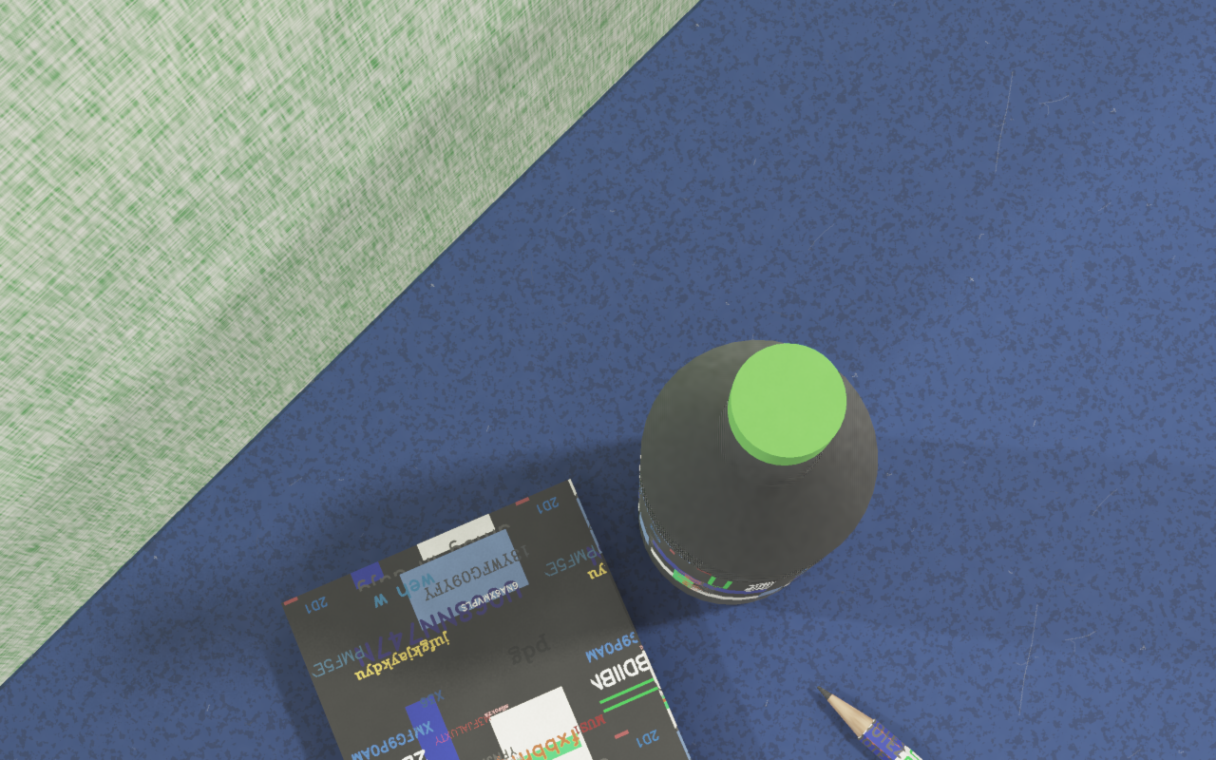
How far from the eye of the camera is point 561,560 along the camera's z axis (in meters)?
0.76

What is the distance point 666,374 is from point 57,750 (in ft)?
0.97

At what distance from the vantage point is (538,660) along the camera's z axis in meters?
0.76

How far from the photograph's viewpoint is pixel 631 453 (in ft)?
2.60

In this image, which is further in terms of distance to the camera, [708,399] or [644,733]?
[644,733]

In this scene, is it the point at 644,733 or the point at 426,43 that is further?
the point at 426,43

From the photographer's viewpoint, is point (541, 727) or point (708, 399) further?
point (541, 727)

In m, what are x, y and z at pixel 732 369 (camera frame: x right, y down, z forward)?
(0.038, -0.003, 0.578)

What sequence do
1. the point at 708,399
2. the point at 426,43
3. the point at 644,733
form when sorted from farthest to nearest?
the point at 426,43, the point at 644,733, the point at 708,399

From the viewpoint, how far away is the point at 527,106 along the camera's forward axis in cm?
131.2

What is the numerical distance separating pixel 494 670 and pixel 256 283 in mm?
458

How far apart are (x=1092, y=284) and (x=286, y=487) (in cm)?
35.1

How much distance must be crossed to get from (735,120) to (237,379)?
55.1 centimetres

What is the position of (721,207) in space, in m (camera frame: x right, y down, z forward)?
(0.049, -0.074, 0.809)

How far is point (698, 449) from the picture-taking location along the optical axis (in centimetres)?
56.5

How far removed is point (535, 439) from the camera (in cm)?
79.3

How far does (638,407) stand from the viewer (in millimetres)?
795

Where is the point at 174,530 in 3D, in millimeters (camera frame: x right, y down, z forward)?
(-181, 63, 789)

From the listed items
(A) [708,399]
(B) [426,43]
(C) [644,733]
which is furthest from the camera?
(B) [426,43]

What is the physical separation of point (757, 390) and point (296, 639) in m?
0.33

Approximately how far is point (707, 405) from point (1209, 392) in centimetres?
31.8

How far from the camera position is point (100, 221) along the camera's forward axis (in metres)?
0.90

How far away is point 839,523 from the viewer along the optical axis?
1.931 ft
